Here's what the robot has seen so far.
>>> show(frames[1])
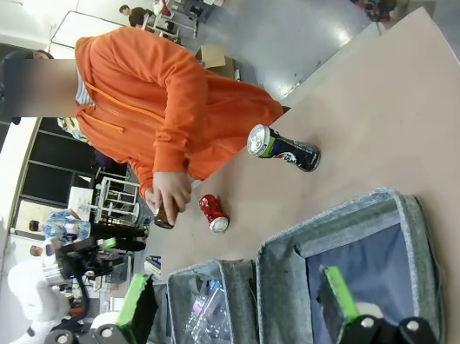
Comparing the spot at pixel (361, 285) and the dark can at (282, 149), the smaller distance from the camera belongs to the spot at pixel (361, 285).
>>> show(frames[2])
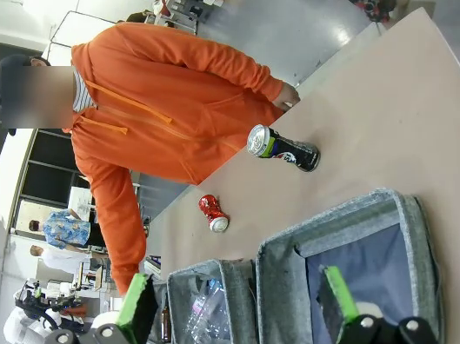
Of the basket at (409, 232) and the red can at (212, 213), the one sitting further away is the red can.
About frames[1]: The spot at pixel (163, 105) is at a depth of 0.861 metres.
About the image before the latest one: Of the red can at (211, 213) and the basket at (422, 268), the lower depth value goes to the basket.
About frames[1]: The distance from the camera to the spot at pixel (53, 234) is 3.996 metres.
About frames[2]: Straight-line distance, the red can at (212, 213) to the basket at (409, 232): 0.593 metres.
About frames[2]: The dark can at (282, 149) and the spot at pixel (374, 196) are 0.215 metres apart.
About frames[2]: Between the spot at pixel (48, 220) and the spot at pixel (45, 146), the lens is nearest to the spot at pixel (48, 220).
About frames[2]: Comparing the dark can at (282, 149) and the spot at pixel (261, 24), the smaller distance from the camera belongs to the dark can at (282, 149).
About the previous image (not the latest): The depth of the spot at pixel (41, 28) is 4.652 metres.
